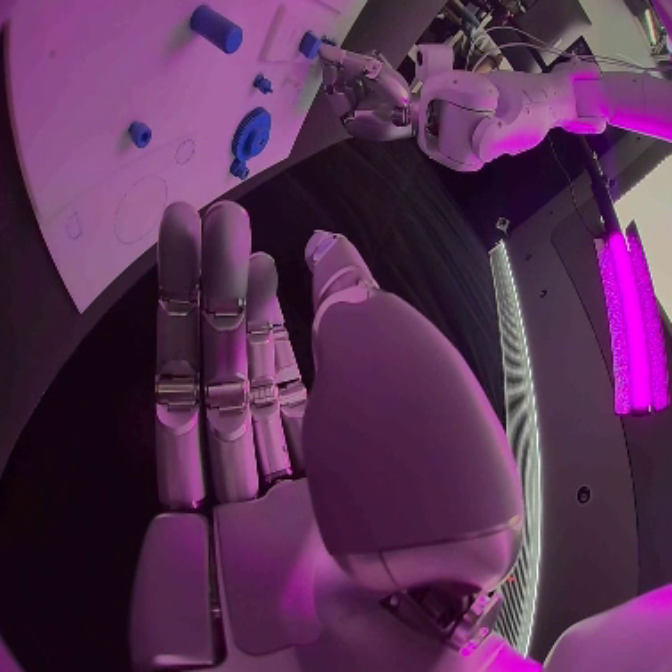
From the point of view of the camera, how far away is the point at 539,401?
123.8 cm

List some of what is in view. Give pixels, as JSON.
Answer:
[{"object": "board", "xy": [93, 68]}]

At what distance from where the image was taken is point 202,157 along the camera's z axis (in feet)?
0.693

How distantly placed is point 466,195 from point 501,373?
184.2 cm

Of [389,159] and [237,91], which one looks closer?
[237,91]

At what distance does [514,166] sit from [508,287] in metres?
1.262

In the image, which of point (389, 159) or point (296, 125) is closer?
point (296, 125)

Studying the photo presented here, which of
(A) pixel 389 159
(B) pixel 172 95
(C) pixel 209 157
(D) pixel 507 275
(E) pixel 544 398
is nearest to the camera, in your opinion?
(B) pixel 172 95

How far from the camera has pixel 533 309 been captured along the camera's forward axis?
1667 mm

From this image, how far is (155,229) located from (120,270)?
53 millimetres

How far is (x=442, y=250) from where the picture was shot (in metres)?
1.654

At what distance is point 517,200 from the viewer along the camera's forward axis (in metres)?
2.289

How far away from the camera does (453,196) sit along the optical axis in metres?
2.538

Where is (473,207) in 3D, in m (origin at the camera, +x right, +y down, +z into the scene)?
(1.683, -1.259, 2.521)

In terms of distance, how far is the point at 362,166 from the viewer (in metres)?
1.318

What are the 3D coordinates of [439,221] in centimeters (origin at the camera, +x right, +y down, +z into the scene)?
(87.7, -77.5, 185.2)

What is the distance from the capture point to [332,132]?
54.3 centimetres

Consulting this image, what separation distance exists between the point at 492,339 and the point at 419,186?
1224mm
